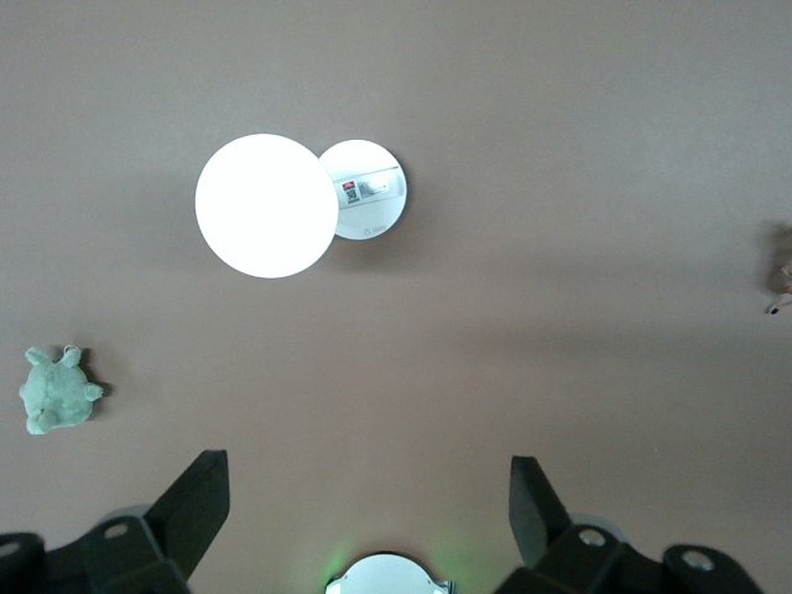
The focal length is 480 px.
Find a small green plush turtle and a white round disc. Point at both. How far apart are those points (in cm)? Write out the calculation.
Small green plush turtle: pixel (58, 395), depth: about 65.2 cm
White round disc: pixel (265, 192), depth: about 39.3 cm
Gap across the image: about 41.9 cm
Depth gap = 65.2 - 39.3 = 25.9 cm
Straight-line distance = sqrt(gap across the image^2 + depth gap^2) = sqrt(41.9^2 + 25.9^2) = 49.3 cm
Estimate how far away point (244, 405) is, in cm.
68.2
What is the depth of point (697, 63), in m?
0.558
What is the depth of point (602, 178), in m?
0.591
